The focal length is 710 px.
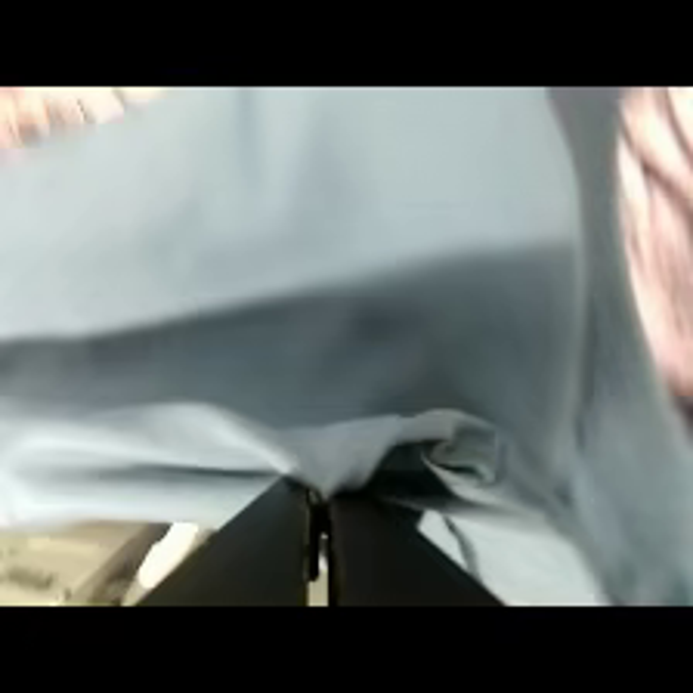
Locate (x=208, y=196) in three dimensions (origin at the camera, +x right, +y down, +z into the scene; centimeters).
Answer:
(-3.3, -6.8, 25.4)

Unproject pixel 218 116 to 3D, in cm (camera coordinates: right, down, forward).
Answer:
(-2.8, -9.0, 23.7)

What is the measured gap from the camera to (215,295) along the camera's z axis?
265 millimetres

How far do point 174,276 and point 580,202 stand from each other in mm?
147

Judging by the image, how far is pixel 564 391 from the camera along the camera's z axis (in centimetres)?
22.4

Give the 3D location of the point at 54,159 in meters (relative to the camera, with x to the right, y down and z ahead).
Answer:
(-0.098, -0.090, 0.282)

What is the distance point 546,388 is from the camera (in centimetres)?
22.5

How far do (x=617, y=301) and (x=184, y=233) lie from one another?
0.151 m

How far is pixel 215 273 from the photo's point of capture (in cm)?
26.4

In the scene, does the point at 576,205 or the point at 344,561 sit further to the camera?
the point at 576,205

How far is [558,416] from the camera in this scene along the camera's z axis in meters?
0.228

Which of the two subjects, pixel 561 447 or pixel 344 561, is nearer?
pixel 344 561

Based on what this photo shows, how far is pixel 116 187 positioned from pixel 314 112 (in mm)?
92

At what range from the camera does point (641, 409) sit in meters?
0.216

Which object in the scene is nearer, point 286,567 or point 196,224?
point 286,567

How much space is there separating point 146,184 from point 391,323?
0.108 m

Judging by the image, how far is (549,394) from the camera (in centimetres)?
22.6

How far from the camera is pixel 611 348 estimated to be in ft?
0.698

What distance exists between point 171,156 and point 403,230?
0.300 ft

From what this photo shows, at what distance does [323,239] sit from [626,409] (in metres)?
0.110

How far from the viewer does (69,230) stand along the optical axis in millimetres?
290
